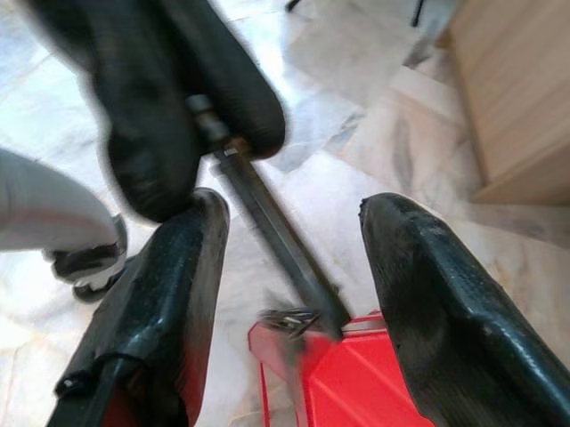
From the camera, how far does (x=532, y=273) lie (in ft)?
3.031

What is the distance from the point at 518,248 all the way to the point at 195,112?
42.26 inches

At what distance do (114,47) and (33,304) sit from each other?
2.822 feet

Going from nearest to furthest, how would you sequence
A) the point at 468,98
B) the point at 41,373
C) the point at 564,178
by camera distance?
the point at 41,373 < the point at 564,178 < the point at 468,98

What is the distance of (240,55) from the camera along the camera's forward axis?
4.12 inches

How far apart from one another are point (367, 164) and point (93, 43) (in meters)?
0.941

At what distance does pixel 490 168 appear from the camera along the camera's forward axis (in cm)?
90.6

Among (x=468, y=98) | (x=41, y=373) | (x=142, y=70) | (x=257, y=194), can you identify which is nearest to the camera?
(x=142, y=70)

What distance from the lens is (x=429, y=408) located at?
67mm

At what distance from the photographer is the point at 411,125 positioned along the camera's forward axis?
103.6 cm

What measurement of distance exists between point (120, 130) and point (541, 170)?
0.974 meters

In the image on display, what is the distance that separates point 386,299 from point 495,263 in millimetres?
992

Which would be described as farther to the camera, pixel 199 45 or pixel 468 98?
pixel 468 98

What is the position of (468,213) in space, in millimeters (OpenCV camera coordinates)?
(495, 5, 961)

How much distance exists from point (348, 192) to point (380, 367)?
1.963 feet

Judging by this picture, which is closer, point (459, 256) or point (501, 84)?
point (459, 256)

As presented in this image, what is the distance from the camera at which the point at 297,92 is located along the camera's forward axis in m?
1.032

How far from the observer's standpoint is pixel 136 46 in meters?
0.085

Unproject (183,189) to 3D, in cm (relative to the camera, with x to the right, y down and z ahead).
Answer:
(-2.4, -0.5, 8.6)

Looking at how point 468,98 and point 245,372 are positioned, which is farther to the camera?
point 468,98

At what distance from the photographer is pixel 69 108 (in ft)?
3.053

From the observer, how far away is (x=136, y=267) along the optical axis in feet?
0.214

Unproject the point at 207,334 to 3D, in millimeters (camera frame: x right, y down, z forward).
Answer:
(-15, 24, 71)
